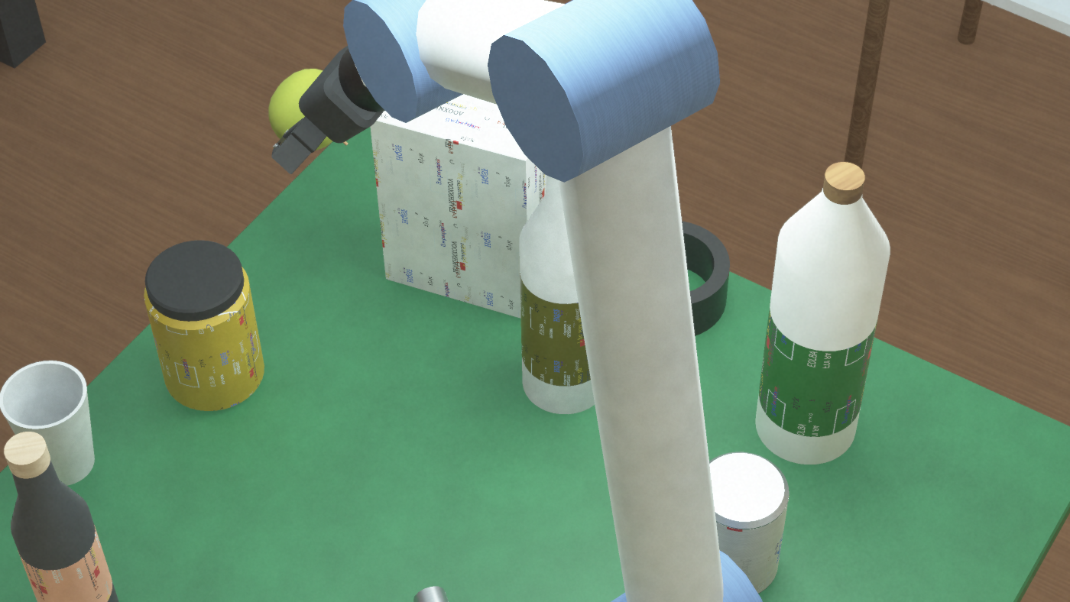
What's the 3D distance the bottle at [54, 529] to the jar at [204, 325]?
0.25 m
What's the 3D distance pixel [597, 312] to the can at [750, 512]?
0.38 m
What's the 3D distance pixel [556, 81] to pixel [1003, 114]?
2.11 m
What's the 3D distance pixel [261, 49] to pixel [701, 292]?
1.58 m
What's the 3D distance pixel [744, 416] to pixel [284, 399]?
0.41 m
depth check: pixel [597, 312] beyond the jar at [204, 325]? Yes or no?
no
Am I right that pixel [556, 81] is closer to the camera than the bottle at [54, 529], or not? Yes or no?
yes
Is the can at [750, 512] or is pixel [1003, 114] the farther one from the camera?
pixel [1003, 114]
